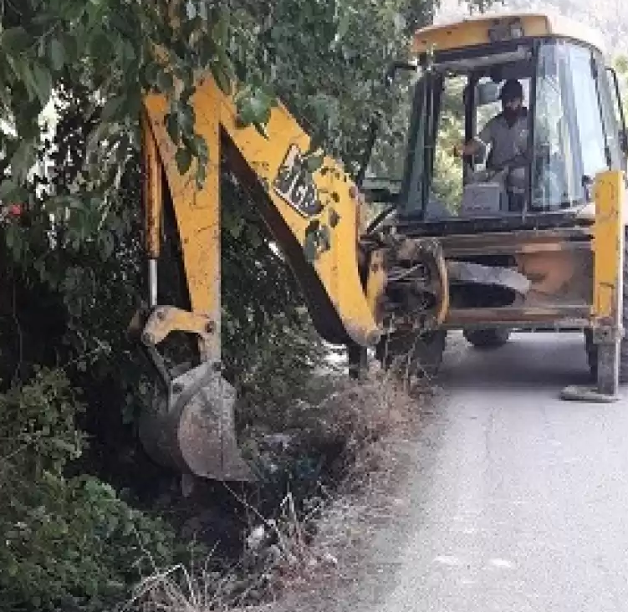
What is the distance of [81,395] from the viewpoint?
6239 mm

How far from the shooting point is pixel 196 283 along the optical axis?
5092 mm

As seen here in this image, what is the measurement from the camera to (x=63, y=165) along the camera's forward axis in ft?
19.9

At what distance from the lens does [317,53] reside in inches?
240

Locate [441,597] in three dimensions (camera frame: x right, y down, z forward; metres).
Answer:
(0.48, 1.10, 4.03)

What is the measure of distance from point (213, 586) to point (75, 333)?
2.31 m

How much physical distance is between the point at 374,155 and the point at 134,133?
383 centimetres

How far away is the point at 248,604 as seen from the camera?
4.07m

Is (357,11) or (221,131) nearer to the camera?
(221,131)

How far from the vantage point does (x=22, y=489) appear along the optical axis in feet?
16.3

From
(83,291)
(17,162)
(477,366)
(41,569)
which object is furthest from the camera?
(477,366)

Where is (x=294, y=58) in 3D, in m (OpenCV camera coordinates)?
(-0.10, -1.35, 5.79)

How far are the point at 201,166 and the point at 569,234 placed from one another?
12.6 feet

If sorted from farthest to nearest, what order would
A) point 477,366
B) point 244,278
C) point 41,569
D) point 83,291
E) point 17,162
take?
point 477,366, point 244,278, point 83,291, point 41,569, point 17,162

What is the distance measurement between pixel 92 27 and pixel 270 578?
2.44m

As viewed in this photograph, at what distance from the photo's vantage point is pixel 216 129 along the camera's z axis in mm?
4975

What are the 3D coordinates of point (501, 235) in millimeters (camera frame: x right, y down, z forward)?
(1315, -496, 7468)

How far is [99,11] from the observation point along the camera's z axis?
7.53 ft

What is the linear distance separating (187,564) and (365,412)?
60.1 inches

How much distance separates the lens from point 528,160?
7554mm

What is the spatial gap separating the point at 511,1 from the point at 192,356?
3829 cm

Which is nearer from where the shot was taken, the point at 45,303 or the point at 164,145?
the point at 164,145

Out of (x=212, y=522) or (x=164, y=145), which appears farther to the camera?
(x=212, y=522)
